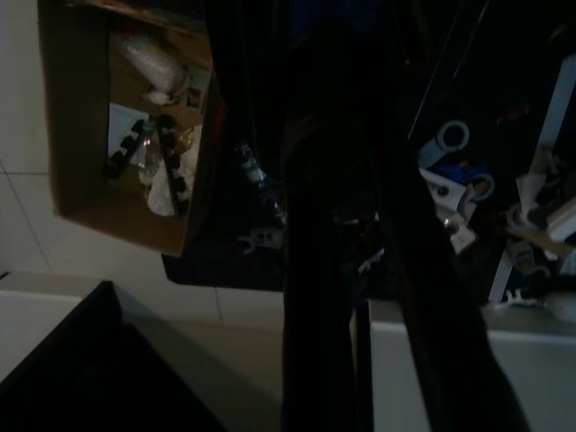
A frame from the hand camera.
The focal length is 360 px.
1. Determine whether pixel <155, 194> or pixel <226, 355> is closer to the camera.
pixel <155, 194>
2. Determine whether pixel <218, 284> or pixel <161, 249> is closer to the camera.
pixel <161, 249>
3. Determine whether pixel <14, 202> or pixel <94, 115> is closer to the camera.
pixel <94, 115>
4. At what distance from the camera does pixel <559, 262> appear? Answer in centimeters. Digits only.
56.9
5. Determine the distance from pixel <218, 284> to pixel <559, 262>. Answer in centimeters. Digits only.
59.5
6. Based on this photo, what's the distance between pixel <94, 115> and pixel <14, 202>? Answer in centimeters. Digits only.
34.4
